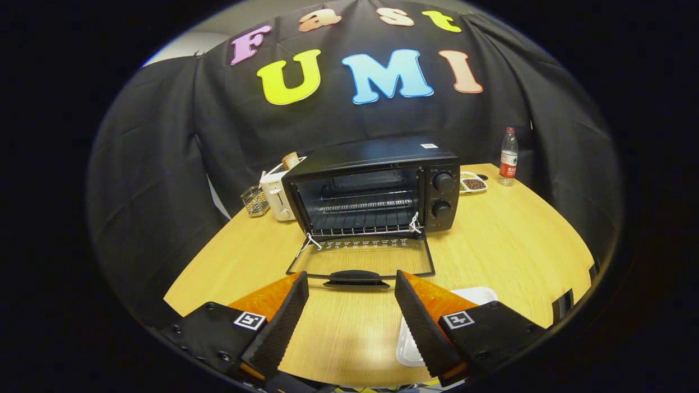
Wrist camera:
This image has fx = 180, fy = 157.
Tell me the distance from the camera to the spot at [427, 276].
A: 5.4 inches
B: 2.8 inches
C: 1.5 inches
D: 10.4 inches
D

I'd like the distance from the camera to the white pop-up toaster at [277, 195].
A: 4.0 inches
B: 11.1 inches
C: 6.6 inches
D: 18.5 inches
D

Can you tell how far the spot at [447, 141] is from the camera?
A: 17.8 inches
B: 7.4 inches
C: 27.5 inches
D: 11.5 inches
C

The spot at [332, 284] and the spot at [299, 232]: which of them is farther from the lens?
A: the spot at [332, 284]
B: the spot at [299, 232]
B

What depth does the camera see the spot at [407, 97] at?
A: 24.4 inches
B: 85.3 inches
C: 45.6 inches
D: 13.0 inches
A

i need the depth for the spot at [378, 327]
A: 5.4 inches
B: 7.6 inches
B

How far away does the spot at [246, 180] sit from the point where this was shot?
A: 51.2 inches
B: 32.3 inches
B

